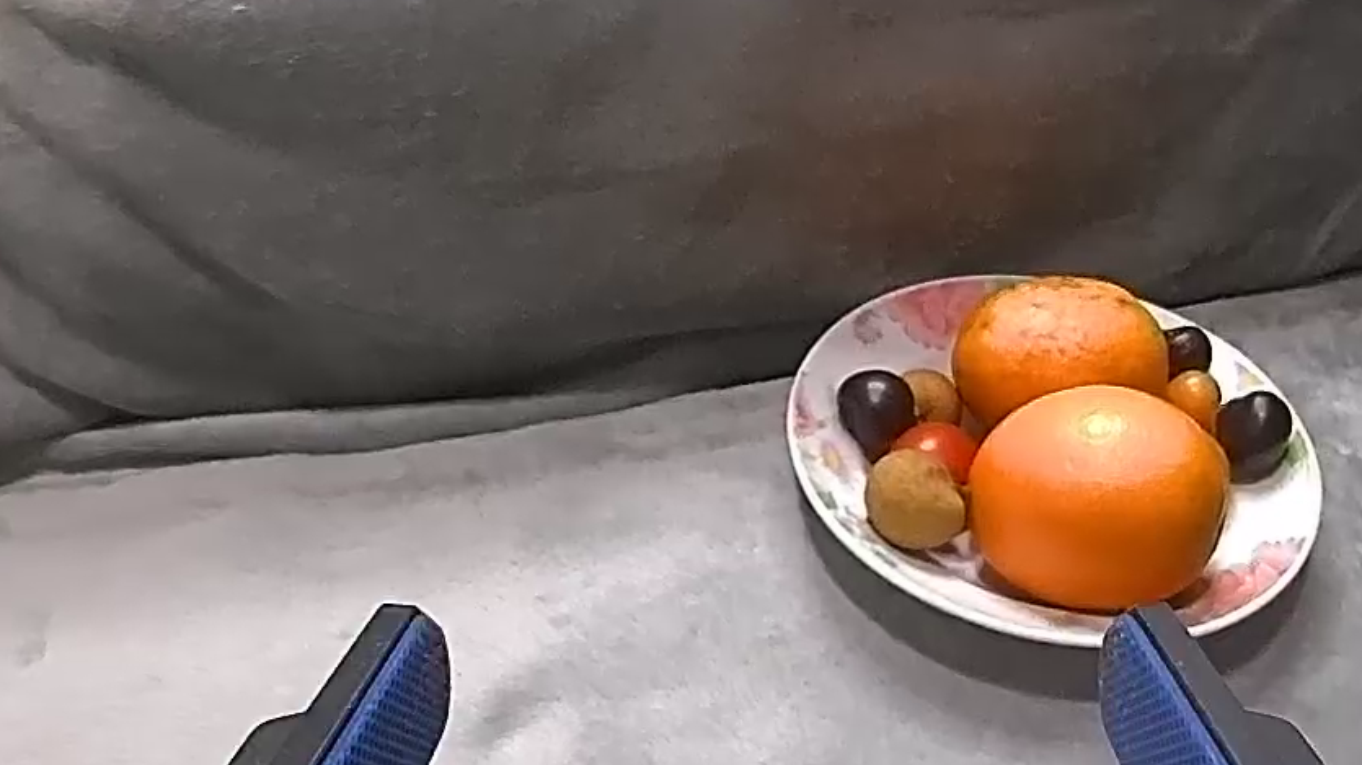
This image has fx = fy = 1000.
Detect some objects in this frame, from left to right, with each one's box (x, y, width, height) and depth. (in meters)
- floral plate: [786, 276, 537, 372]; 0.285 m
- dark purple grape: [837, 370, 81, 92]; 0.312 m
- brown round fruit: [866, 450, 101, 101]; 0.272 m
- brown round fruit: [902, 369, 60, 55]; 0.327 m
- orange fruit: [951, 276, 219, 153]; 0.307 m
- orange fruit: [967, 385, 263, 227]; 0.249 m
- dark purple grape: [1217, 390, 76, 93]; 0.299 m

